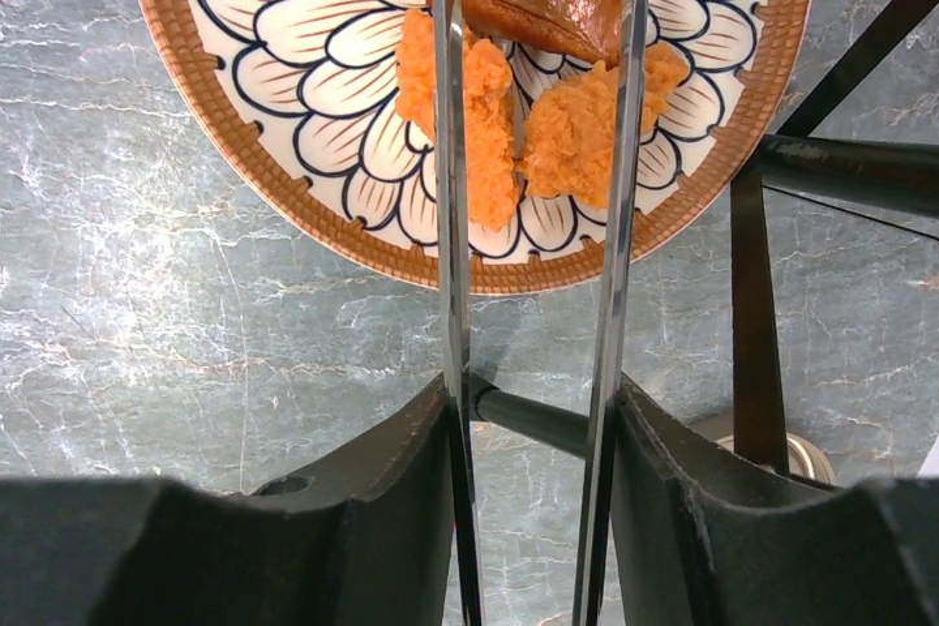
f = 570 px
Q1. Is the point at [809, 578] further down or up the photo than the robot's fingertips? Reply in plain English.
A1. The point at [809, 578] is further down in the photo.

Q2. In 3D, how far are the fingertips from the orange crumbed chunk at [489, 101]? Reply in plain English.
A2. The orange crumbed chunk at [489, 101] is 8.9 cm away.

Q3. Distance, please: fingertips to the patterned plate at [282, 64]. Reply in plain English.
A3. It's 13.2 cm.

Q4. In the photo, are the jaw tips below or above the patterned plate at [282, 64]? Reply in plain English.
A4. The jaw tips appear below the patterned plate at [282, 64] in the photo.

